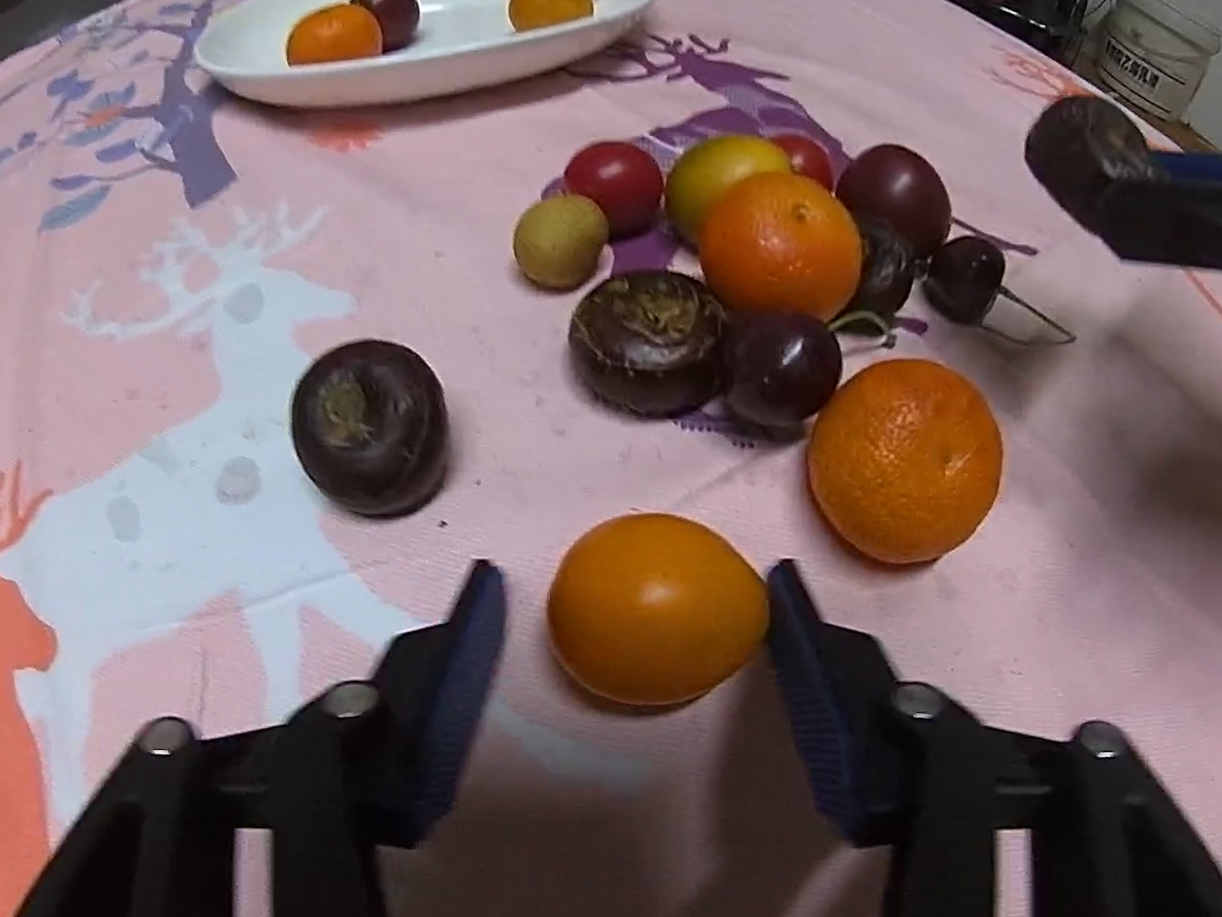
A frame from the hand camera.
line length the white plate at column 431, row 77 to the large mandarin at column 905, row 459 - 0.218 m
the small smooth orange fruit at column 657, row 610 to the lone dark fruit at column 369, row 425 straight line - 0.071 m
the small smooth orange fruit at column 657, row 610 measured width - 0.036 m
